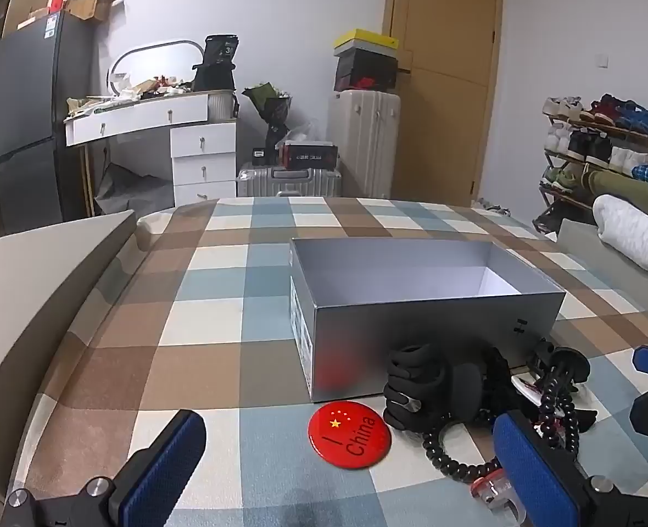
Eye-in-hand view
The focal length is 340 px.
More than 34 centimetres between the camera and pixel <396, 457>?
no
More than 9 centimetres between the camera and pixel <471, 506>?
yes
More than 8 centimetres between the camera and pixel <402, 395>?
yes
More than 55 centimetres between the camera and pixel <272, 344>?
no
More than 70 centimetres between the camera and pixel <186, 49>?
yes
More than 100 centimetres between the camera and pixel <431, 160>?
yes
